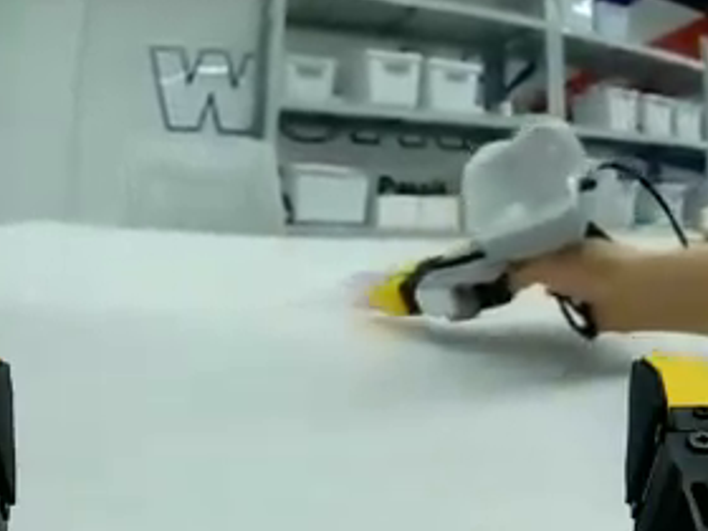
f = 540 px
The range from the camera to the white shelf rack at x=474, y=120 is 2.54 meters.
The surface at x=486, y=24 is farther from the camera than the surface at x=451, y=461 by 2.46 meters.
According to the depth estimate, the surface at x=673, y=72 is 3.28 meters from the camera.
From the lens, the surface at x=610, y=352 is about 0.33 meters away.
